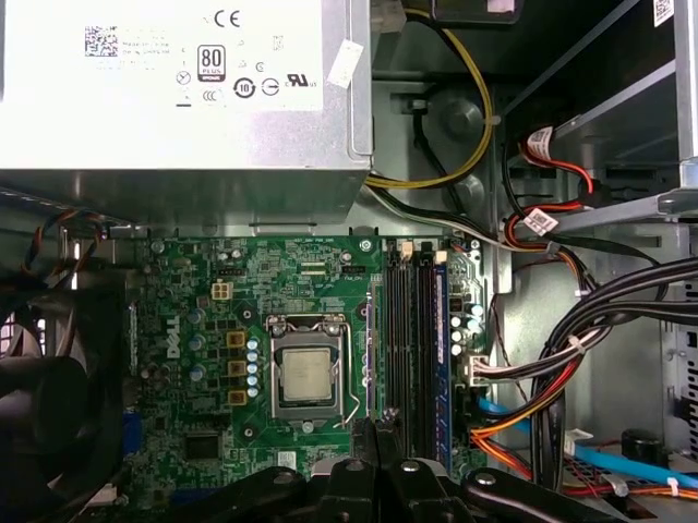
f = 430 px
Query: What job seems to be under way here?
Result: Working on the inside of a desktop computer
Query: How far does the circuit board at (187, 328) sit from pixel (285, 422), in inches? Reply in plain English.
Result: The Euclidean distance from pixel (285, 422) to the circuit board at (187, 328) measures 3.4 inches.
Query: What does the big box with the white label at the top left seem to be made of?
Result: Grey metal
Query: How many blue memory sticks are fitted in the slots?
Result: There is one blue memory stick fitted.
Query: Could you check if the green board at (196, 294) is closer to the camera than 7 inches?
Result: No
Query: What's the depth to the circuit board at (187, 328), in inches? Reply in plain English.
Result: From the viewpoint of this photo, the circuit board at (187, 328) is 10.7 inches away.
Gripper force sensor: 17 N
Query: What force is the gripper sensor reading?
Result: The gripper force sensor reads 17 N.
